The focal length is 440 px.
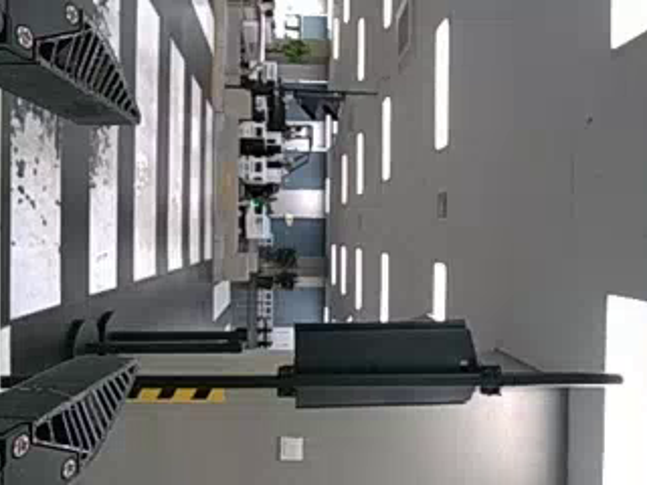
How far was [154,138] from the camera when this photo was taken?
143.02 inches

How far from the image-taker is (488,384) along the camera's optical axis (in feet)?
5.533

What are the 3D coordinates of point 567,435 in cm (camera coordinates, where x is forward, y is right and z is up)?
(252.7, 136.0, -108.4)

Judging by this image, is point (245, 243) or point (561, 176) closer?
point (561, 176)

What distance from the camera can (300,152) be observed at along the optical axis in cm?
1229.5

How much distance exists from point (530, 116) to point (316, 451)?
2.489 meters

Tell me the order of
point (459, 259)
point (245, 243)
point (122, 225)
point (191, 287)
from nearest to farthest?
point (122, 225)
point (459, 259)
point (191, 287)
point (245, 243)

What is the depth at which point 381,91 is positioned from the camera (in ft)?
23.816

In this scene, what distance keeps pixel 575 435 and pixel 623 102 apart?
174.2 cm

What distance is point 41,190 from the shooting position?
1933mm

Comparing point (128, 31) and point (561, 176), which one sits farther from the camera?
point (128, 31)

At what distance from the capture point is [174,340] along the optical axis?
2.605m

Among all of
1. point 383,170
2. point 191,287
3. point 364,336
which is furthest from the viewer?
point 383,170

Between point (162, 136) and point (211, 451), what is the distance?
272.6 cm

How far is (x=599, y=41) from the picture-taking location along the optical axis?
2.309 meters

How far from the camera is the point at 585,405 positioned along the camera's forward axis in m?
2.379

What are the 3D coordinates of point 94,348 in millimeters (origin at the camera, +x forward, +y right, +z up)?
(2332, -1269, -588)

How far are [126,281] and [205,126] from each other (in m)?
3.453

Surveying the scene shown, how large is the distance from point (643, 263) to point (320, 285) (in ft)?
35.807

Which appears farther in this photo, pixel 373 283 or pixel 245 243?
pixel 245 243

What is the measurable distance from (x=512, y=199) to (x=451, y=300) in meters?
1.389

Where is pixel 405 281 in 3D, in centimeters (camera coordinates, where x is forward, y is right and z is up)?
(576.0, 105.0, -51.1)

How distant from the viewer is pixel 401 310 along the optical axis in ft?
19.408
